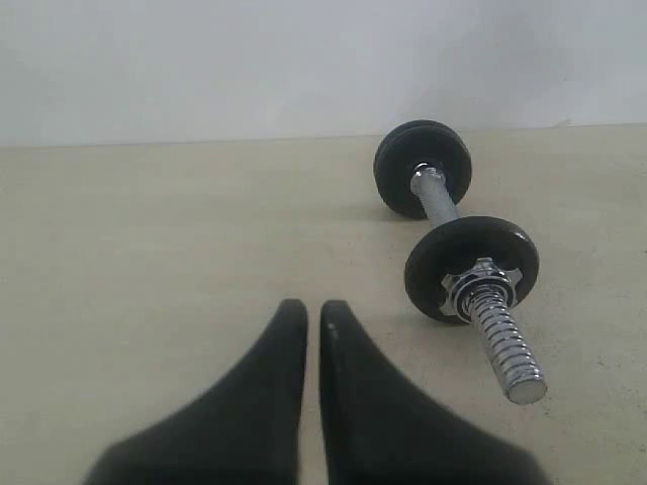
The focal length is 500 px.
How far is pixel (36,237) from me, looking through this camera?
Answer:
16.3 in
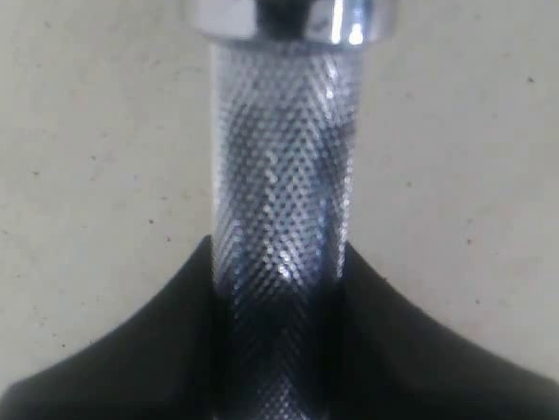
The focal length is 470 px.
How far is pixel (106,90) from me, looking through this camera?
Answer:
4.9 in
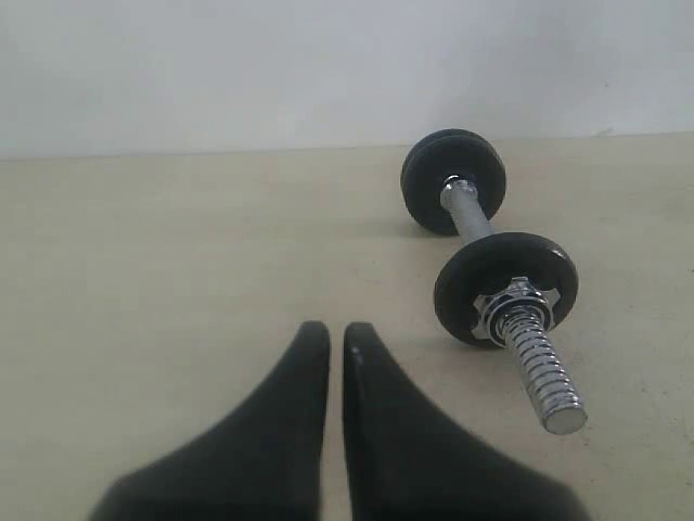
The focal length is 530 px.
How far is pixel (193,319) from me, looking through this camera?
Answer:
13.7 in
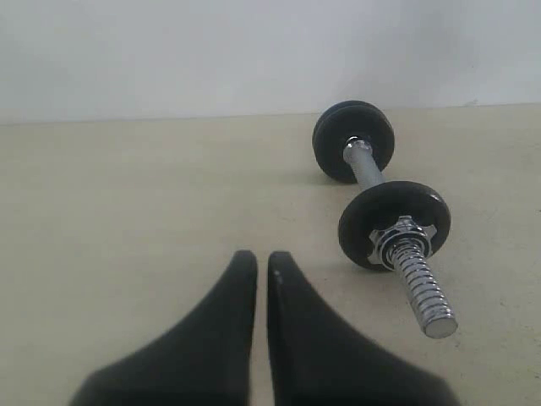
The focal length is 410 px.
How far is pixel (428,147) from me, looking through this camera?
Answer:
19.1 in
